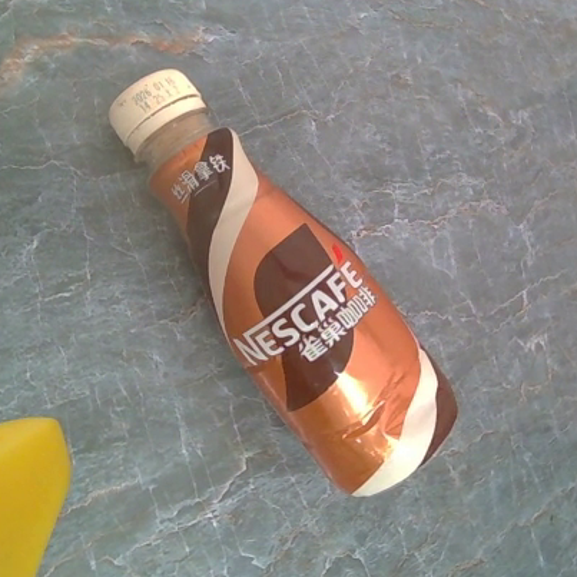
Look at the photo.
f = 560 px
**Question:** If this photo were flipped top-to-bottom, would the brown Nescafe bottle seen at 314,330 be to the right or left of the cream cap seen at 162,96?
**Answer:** right

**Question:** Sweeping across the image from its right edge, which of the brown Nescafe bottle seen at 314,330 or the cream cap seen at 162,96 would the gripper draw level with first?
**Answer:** the brown Nescafe bottle

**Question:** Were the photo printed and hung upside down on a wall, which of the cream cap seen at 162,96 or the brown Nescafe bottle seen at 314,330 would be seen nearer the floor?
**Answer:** the cream cap

